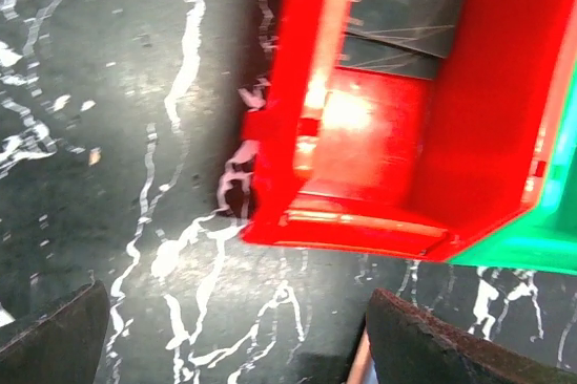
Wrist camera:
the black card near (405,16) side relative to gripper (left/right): right
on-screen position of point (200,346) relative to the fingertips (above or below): below
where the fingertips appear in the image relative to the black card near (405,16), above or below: below
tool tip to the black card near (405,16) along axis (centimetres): 16
